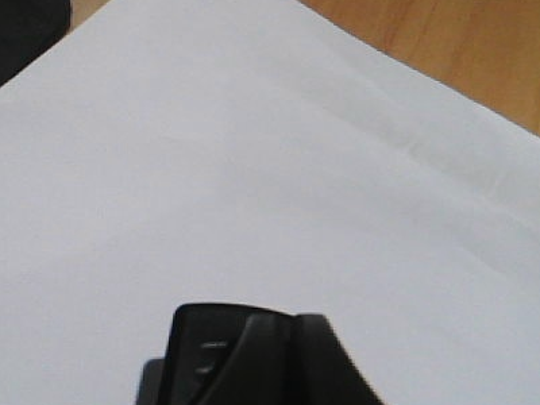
The camera is separated from pixel <149, 91> by 25 cm.
Pixel <53, 373> sits 19 cm from the camera.
The scene depth at pixel <149, 196> is 22 cm.
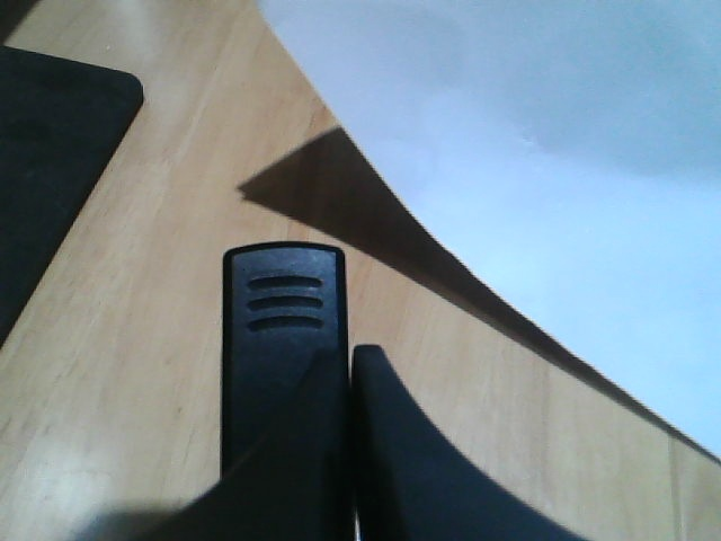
The camera is separated from pixel <156, 144> by 28 cm.
Pixel <208, 78> sits 31 cm from the camera.
The scene depth at pixel <167, 404> is 21 cm.
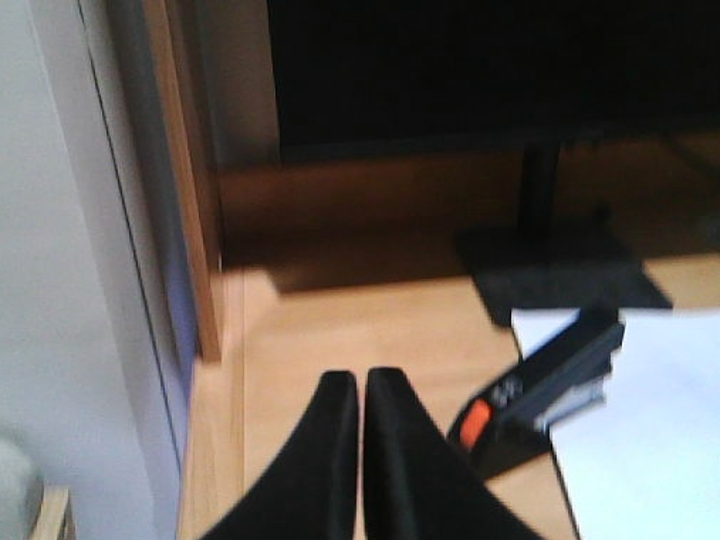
The camera is separated from pixel <514, 290> by 68 cm.
Pixel <283, 400> sits 57 cm from the camera.
The scene depth at pixel <294, 411> is 56 cm.
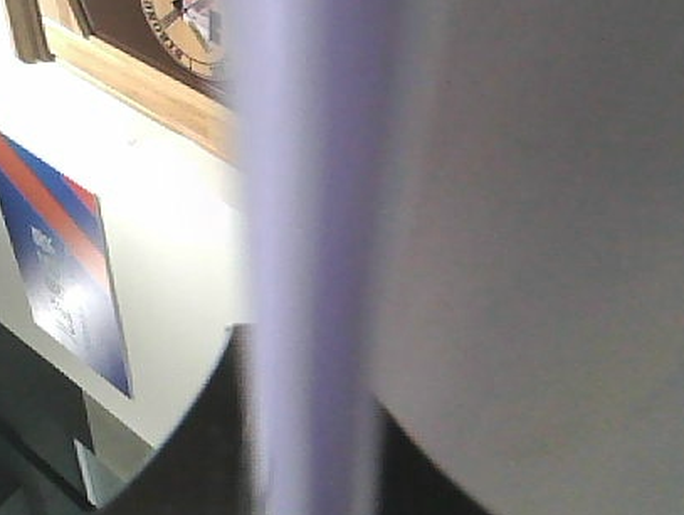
The camera is separated from pixel <236, 492> by 8 cm.
Pixel <264, 347> sits 11 cm from the camera.
The scene depth at pixel <328, 27> is 11 cm.
